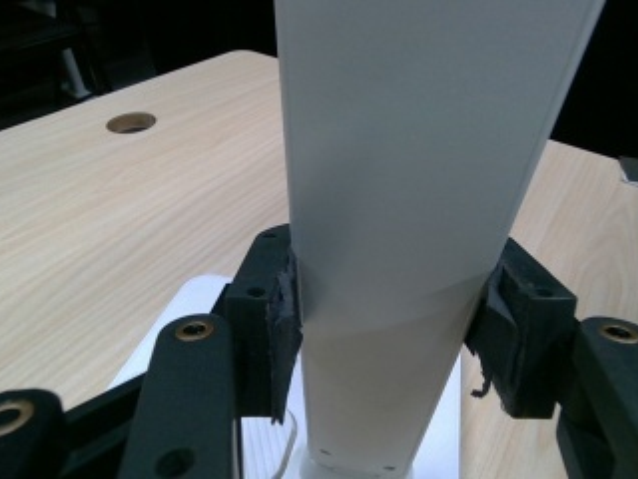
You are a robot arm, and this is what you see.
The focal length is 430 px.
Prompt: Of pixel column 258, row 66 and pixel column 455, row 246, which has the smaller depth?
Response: pixel column 455, row 246

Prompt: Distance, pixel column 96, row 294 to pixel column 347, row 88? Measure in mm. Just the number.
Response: 272

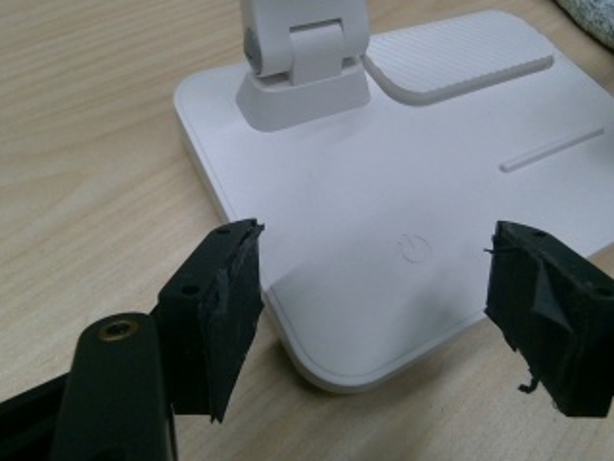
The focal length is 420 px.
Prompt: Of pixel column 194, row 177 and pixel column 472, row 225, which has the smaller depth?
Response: pixel column 472, row 225

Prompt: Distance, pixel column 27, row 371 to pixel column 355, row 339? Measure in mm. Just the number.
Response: 83

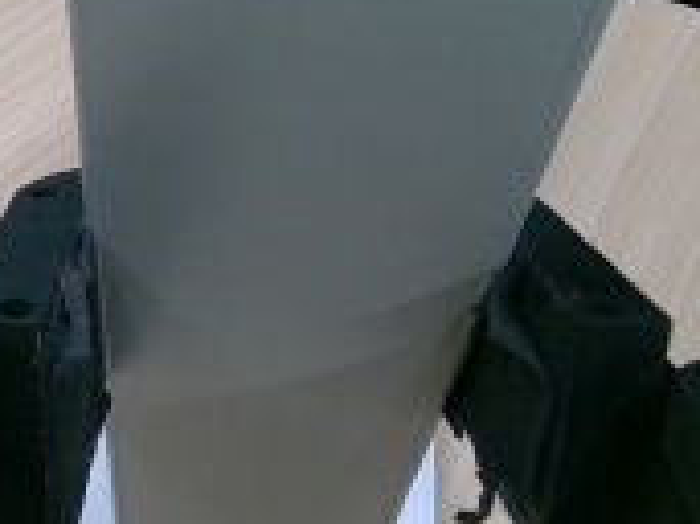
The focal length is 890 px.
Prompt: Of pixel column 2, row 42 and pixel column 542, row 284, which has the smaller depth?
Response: pixel column 542, row 284

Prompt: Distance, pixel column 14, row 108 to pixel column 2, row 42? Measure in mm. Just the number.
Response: 52

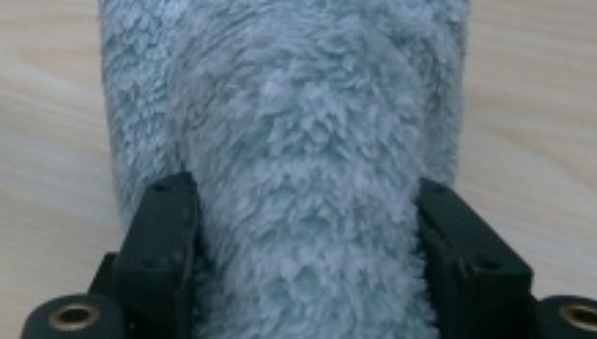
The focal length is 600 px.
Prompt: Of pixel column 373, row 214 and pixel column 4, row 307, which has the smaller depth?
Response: pixel column 373, row 214

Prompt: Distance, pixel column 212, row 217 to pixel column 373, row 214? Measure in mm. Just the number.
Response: 22

